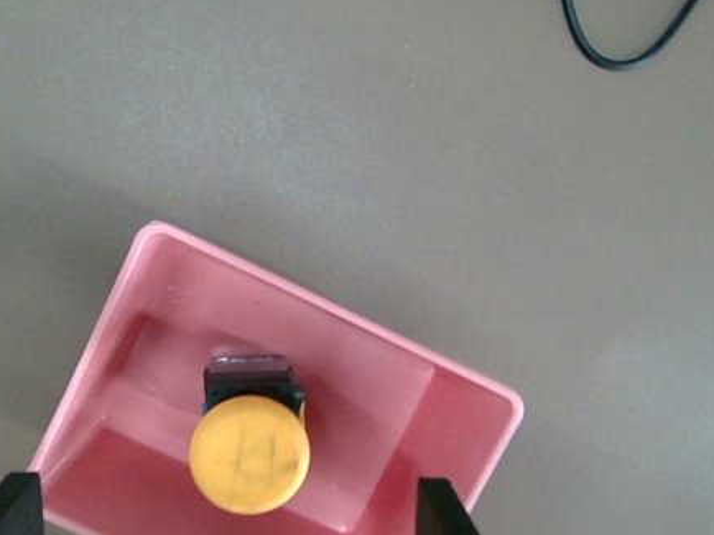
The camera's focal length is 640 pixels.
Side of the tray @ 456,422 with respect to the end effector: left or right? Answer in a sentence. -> Compared with the jaws, the tray @ 456,422 is off to the right.
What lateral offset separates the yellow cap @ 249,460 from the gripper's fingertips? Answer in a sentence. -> With respect to the gripper tips, the lateral displacement of the yellow cap @ 249,460 is 0.002 m to the right.
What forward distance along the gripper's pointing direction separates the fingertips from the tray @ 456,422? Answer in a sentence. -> The axial distance from the jaws to the tray @ 456,422 is 0.085 m.
